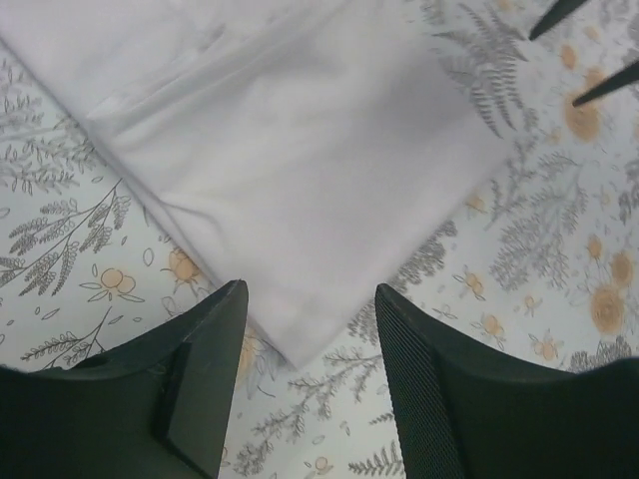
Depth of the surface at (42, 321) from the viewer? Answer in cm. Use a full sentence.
In this image, the depth of the surface at (42, 321) is roughly 19.6 centimetres.
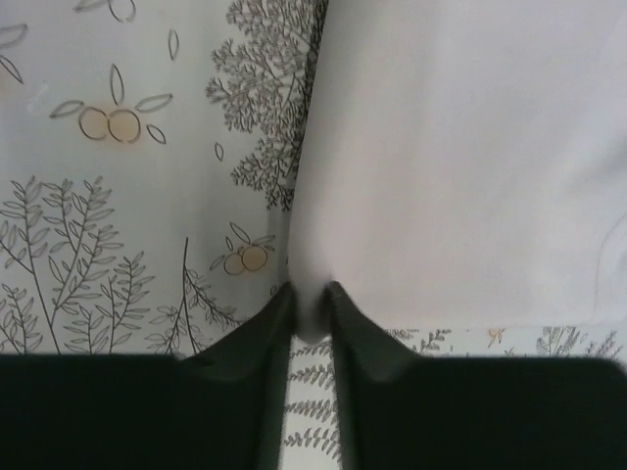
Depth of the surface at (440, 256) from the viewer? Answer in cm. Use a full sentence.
In this image, the depth of the surface at (440, 256) is roughly 16.2 centimetres.
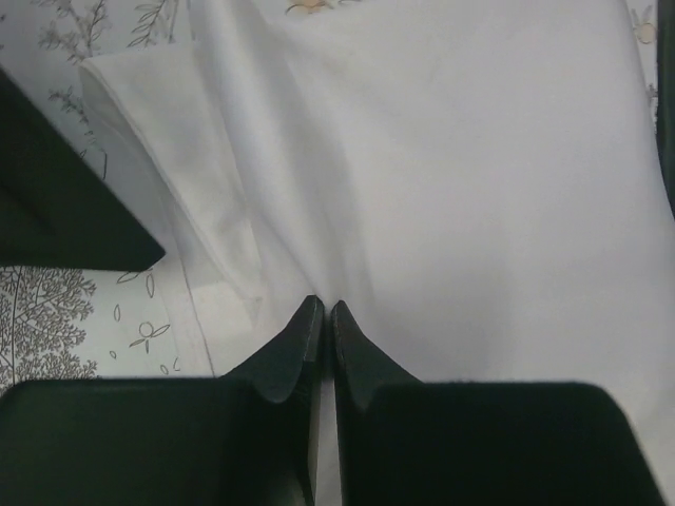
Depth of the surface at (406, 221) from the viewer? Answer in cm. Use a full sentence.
In this image, the depth of the surface at (406, 221) is roughly 18.3 centimetres.
